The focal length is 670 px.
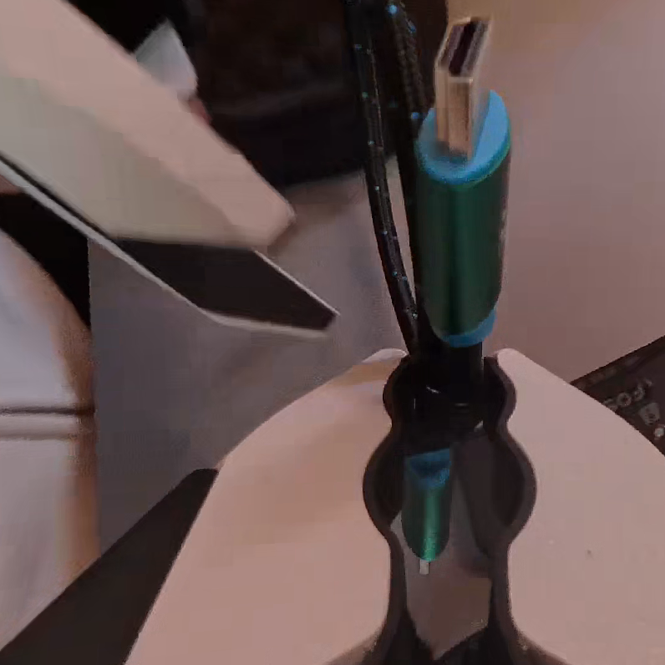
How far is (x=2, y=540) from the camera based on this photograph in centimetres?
24.7

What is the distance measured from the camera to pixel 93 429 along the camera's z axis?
0.887 ft

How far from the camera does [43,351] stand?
0.275 m

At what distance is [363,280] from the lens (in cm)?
23.8

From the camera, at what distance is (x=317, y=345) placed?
0.783 ft

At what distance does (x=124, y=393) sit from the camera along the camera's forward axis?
255mm

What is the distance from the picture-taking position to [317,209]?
0.816ft

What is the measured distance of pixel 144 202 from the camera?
8.8 centimetres
